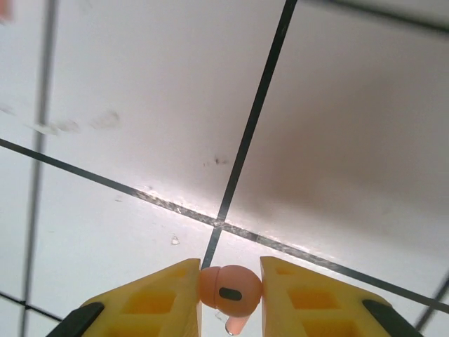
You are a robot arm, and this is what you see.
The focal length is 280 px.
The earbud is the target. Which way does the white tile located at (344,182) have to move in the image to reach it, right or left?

left

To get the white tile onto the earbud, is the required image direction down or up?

down

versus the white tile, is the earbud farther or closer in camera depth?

closer

